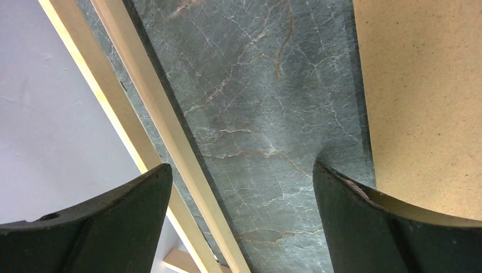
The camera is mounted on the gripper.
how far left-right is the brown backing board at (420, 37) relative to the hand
That's 2.7 inches right.
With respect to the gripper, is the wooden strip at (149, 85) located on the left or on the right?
That's left.
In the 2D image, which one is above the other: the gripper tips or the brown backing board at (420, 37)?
In the 2D image, the brown backing board at (420, 37) is above the gripper tips.
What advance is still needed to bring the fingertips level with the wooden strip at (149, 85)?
Something like 2.2 inches.
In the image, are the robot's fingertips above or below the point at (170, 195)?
The robot's fingertips appear above the point at (170, 195) in the image.
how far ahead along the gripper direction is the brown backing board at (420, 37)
0.3 inches ahead.
